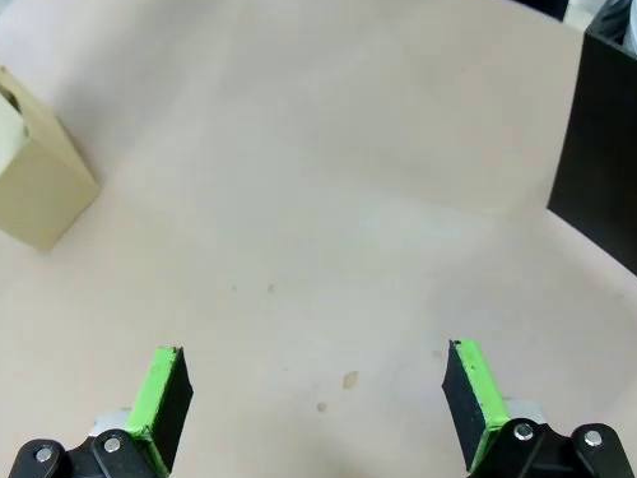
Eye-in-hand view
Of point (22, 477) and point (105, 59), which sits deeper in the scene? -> Point (105, 59)
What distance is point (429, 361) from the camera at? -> Roughly 0.249 metres
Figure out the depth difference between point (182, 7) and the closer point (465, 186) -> Roughly 0.183 metres
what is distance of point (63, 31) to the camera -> Roughly 0.555 metres
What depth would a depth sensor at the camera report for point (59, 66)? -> Roughly 0.509 metres
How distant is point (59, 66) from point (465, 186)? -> Roughly 0.519 metres
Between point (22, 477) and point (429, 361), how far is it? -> Roughly 0.215 metres
